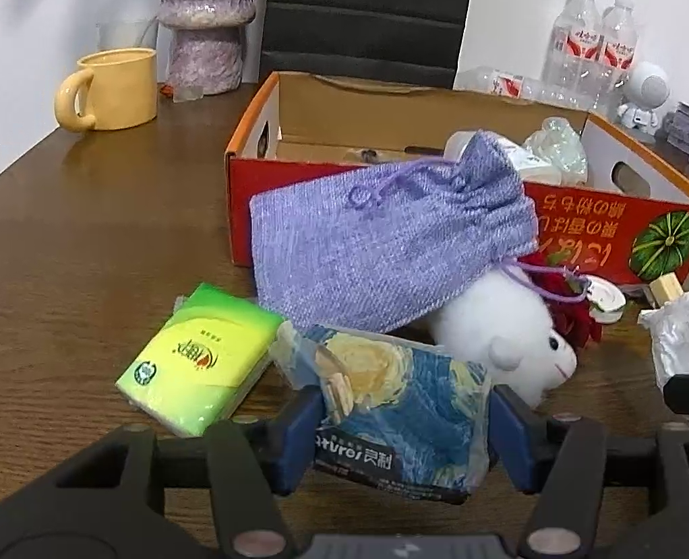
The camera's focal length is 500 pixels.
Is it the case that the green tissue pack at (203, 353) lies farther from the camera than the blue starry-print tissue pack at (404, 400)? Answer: yes
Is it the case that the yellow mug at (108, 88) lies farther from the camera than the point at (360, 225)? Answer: yes
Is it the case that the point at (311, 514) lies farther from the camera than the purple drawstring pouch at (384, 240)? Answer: no
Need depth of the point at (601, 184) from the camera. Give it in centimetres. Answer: around 44.0 centimetres
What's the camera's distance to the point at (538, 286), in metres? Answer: around 0.232 metres
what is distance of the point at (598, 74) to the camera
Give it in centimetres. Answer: around 66.8 centimetres
